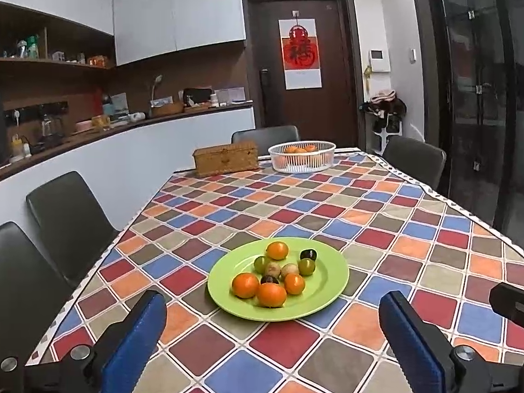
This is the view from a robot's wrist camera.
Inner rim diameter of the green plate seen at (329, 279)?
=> 195 millimeters
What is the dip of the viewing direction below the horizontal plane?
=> 19 deg
